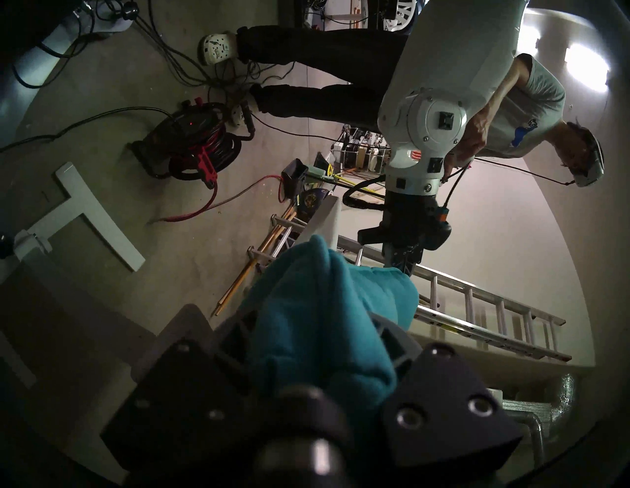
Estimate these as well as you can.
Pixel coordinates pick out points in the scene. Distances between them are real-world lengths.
Query: Give me the direct distance from the spot at pixel <343, 128> to the spot at pixel <473, 262>.
Result: 8.0 ft
Query: How far does the camera sit from the spot at pixel <343, 128>?
Result: 11.0 ft
Query: Compute the depth of the spot at pixel <118, 199> in camera coordinates.
Result: 2.4 ft
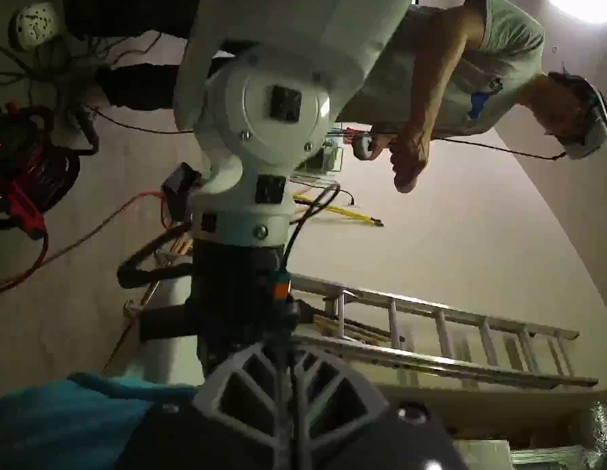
Query: Give me the direct distance from the spot at pixel <464, 328> to the spot at pixel <352, 54>.
Result: 7.2 ft
Query: How far does the camera sit from the spot at pixel <326, 59>?
Result: 0.6 ft
Query: Compute the depth of the spot at pixel <567, 312> in camera coordinates.
Result: 7.1 ft
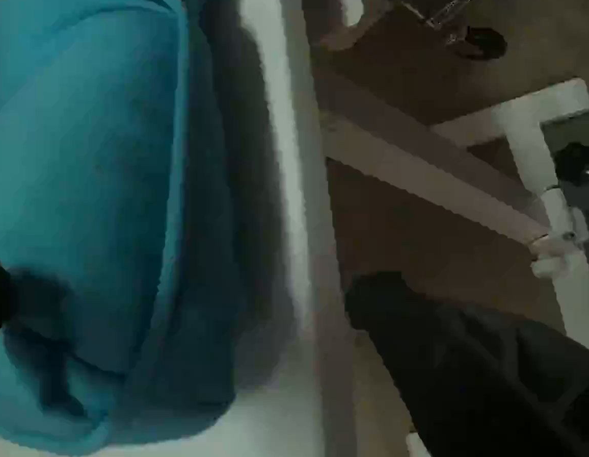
Query: Give me the direct distance from the spot at pixel <481, 75> to the spot at pixel <405, 86>.
Result: 0.6 ft
Query: How far does the camera sit from the spot at pixel <586, 117>?
Result: 2.8 ft
Query: Compute the depth of the spot at pixel <405, 86> in camera coordinates.
Result: 3.7 ft
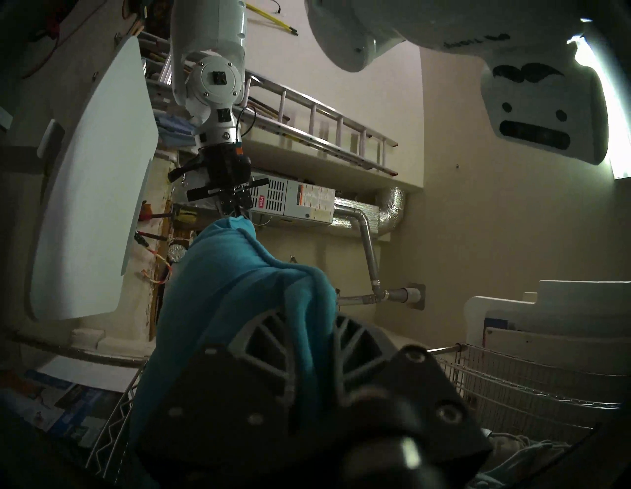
Query: Give me the direct distance from the spot at pixel <236, 55> to the spot at pixel <462, 322>.
Result: 8.4 ft
Query: How far does the camera sit from the spot at pixel <106, 252>?
Result: 1.9 ft
Query: Compute the depth of the spot at pixel <254, 6> in camera coordinates.
Result: 6.8 ft
